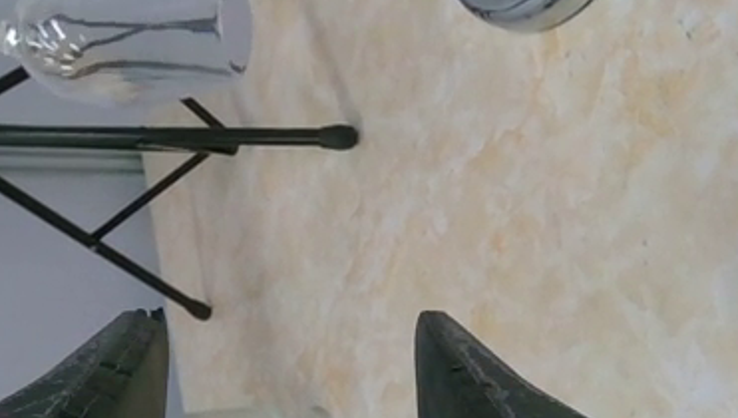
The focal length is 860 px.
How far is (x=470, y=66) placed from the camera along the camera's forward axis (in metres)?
0.510

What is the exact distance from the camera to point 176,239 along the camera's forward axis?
3.251ft

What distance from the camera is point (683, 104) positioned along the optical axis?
0.380 metres

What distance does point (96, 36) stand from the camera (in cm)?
35.0

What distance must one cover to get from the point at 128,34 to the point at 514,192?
22.6 centimetres

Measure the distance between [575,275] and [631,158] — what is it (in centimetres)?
6.6

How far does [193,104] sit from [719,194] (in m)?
0.651

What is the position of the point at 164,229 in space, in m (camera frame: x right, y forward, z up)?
(-0.250, 1.032, -0.025)

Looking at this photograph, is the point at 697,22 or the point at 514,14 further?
the point at 514,14

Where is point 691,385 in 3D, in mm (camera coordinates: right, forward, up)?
(136, 375, -75)

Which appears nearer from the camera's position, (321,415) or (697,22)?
(697,22)

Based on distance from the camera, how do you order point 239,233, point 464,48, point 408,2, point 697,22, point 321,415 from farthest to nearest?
point 239,233
point 321,415
point 408,2
point 464,48
point 697,22

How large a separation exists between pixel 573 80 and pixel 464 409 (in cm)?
35.4

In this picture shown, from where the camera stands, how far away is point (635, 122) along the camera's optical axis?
15.80 inches

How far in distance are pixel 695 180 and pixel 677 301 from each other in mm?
53

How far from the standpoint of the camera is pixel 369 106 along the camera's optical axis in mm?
610

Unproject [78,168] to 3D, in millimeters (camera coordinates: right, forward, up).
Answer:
(-391, 1129, 55)

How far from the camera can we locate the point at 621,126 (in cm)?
40.9

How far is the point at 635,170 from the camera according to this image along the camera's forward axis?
40.1 centimetres

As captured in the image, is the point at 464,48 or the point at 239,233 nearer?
the point at 464,48

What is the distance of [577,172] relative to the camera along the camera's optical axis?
434 mm

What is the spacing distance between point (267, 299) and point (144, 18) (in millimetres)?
434

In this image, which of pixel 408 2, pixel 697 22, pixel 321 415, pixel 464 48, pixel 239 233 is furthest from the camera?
pixel 239 233
